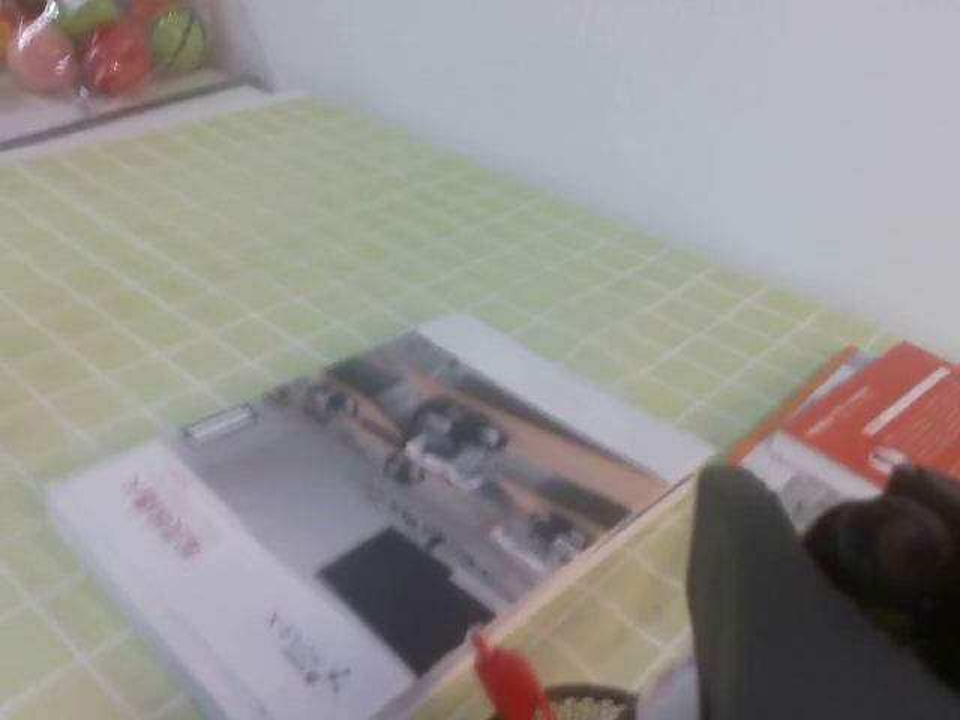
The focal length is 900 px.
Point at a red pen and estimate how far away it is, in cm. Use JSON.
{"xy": [515, 690], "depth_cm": 28.0}
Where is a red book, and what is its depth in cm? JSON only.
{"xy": [891, 416], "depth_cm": 57.1}
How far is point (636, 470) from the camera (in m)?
0.513
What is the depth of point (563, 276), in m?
0.775
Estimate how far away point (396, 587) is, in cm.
42.8
